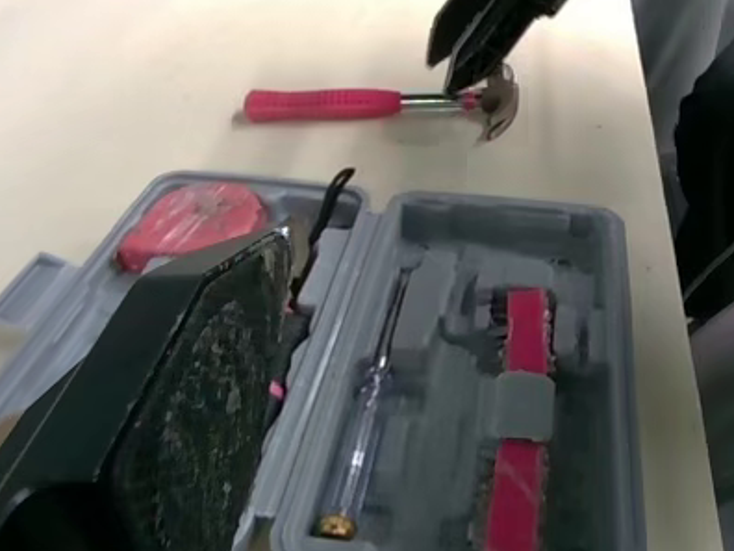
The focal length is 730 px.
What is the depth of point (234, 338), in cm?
8.0
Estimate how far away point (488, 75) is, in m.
0.45
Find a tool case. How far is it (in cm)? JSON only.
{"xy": [466, 249], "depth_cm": 35.7}
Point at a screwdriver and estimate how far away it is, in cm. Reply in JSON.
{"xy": [347, 496], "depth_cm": 25.4}
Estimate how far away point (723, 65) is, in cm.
86.4
